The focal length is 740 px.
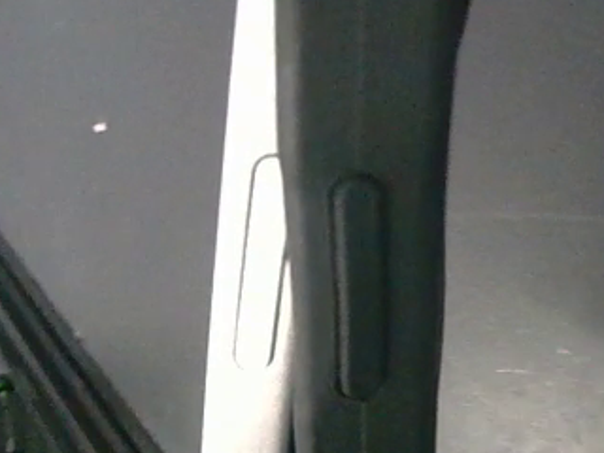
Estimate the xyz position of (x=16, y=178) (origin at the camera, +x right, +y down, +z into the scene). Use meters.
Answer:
(-0.180, -0.030, 0.491)

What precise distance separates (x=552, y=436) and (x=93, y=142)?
0.980 feet

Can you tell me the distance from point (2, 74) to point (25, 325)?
172 mm

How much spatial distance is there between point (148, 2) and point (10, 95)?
7.01 inches

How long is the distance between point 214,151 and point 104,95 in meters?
0.11

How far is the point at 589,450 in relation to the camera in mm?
183

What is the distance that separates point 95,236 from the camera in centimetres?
40.1

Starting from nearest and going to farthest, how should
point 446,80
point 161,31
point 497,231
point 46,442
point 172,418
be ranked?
point 446,80 → point 497,231 → point 172,418 → point 161,31 → point 46,442

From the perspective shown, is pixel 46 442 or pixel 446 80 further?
pixel 46 442

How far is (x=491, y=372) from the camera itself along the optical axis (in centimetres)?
20.8

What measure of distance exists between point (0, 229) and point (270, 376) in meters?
0.48

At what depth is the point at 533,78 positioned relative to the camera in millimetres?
203

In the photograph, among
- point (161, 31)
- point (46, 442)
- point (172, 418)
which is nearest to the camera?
point (172, 418)

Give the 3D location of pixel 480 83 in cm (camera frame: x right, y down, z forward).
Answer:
(5.3, -4.2, 21.7)

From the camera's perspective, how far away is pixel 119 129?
1.271ft

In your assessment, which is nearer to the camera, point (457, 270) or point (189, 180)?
point (457, 270)

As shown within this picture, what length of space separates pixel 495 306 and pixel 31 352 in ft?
1.06

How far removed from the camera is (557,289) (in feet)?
0.63

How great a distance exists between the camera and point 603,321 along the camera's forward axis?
18.3cm

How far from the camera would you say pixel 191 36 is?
341mm

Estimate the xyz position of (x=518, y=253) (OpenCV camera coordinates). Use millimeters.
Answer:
(61, 8, 204)

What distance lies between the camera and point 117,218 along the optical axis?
0.38 m
